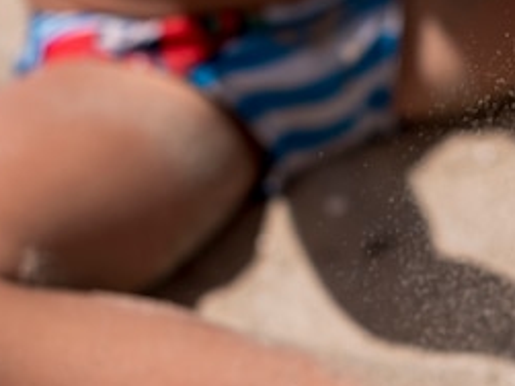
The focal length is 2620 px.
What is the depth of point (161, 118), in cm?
128.6
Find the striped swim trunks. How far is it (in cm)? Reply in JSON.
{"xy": [267, 58], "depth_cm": 132.0}
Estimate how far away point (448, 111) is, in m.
1.31
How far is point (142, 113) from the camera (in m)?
1.28
